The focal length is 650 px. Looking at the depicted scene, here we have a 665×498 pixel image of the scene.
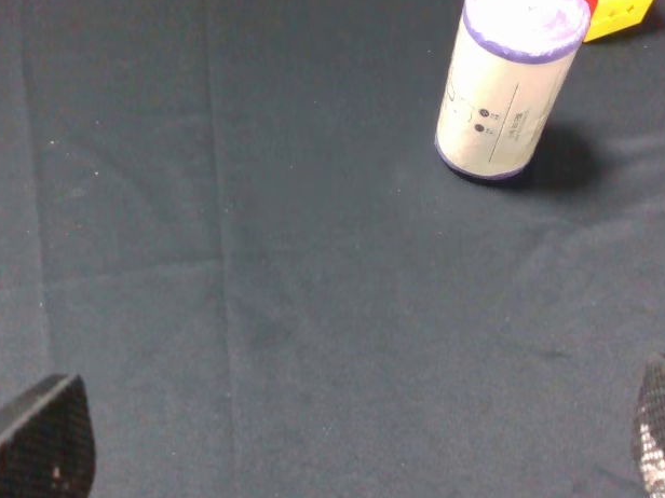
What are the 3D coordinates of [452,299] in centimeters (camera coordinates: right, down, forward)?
(7.1, 3.0, 38.8)

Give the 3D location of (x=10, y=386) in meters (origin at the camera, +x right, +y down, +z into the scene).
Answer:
(-0.173, 0.074, 0.356)

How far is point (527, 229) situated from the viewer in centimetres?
41.4

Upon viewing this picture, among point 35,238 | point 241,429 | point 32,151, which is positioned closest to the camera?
point 241,429

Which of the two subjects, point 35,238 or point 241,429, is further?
point 35,238

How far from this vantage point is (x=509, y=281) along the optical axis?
0.394 m

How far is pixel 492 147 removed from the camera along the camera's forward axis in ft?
1.306

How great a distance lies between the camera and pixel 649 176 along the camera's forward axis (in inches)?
17.21

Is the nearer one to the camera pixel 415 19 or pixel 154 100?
pixel 154 100

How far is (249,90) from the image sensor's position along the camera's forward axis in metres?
0.469

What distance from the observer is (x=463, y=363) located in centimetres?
36.8

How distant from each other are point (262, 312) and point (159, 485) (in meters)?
0.106

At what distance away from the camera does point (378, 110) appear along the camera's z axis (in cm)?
46.1

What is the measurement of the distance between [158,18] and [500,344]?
35.0cm

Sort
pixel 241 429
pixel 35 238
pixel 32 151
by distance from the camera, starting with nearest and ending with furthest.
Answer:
pixel 241 429, pixel 35 238, pixel 32 151

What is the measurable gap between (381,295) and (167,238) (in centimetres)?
13.6

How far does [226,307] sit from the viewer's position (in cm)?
38.2

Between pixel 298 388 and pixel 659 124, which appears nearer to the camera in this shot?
pixel 298 388

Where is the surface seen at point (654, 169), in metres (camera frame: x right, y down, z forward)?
(0.213, -0.053, 0.440)

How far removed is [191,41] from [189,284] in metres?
0.206

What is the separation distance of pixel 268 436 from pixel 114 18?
0.343 meters

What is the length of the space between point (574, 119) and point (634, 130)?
0.040 m

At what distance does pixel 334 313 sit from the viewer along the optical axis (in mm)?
381
